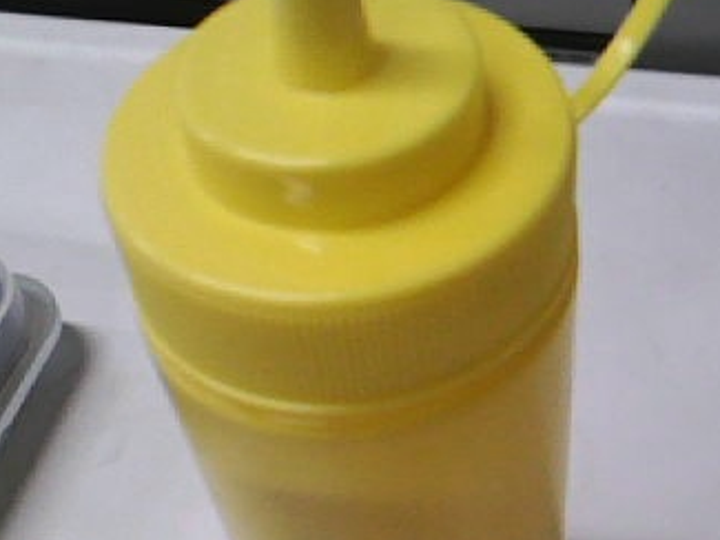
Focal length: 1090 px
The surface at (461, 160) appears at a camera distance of 12.7 cm.
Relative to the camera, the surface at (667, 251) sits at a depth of 33.6 cm.
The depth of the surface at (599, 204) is 35.3 cm.
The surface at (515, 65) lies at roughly 14.1 cm from the camera.
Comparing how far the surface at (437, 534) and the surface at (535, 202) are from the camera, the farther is the surface at (437, 534).
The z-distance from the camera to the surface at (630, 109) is 38.3 cm.
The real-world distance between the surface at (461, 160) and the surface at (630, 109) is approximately 27.3 cm.
